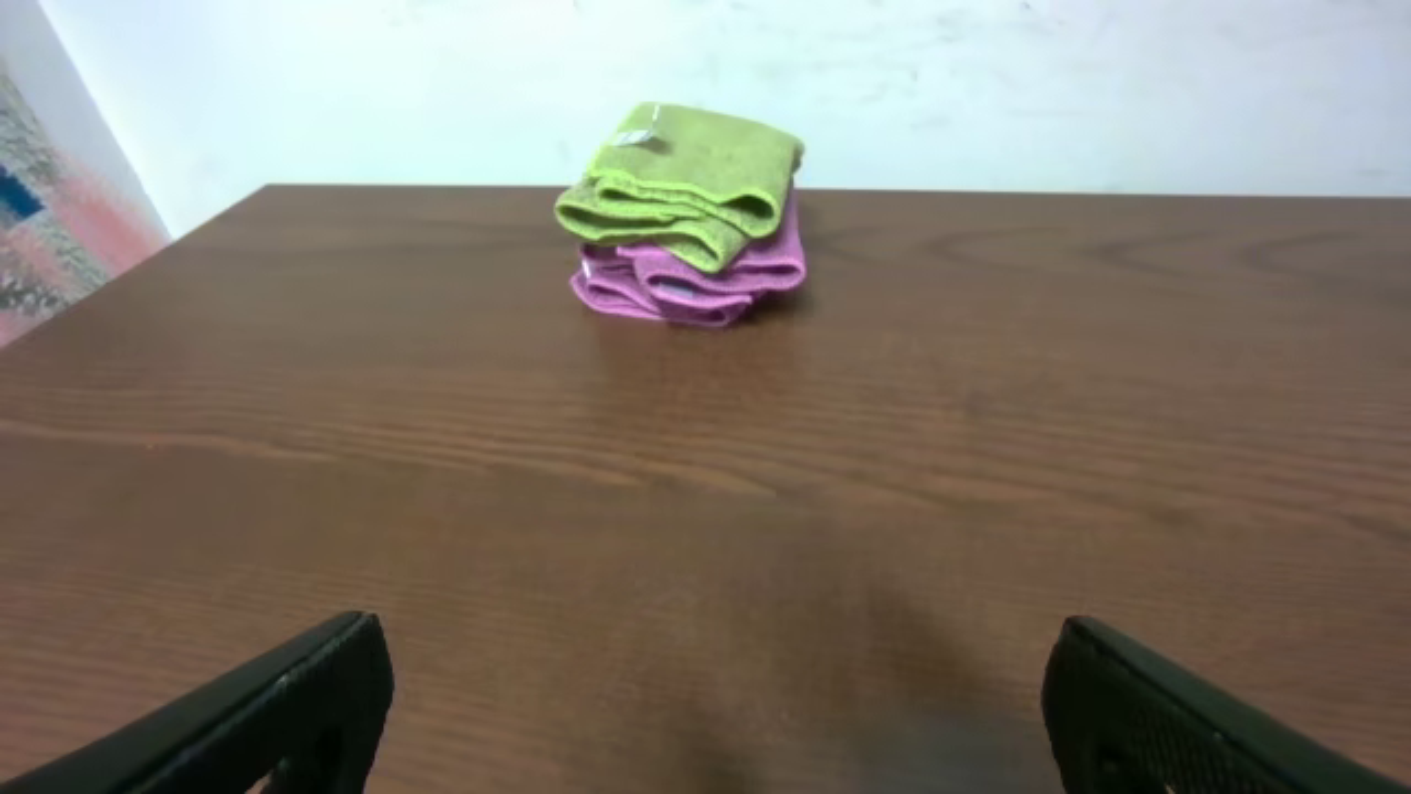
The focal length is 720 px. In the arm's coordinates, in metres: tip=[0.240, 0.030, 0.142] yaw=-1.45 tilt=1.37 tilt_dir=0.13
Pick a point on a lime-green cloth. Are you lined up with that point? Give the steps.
Lime-green cloth: at (684, 190)
Spot straight below the gripper: below the image
Error right in the image ≈ -0.017 m
Error up in the image ≈ 0.321 m
Image right, in the arm's axes = (cos(yaw), sin(yaw)) = (cos(-1.45), sin(-1.45)) = (0.121, -0.993)
Image up, in the arm's axes = (-sin(yaw), cos(yaw)) = (0.993, 0.121)
Move = error right × image right + error up × image up = -0.017 × (0.121, -0.993) + 0.321 × (0.993, 0.121) = (0.317, 0.056) m
New position = tip + move = (0.240, 0.030) + (0.317, 0.056) = (0.557, 0.086) m
Length of the move = √(0.317² + 0.056²) = 0.322 m
Lined up (within 0.02 m)? 0.322 ≥ 0.02, so no
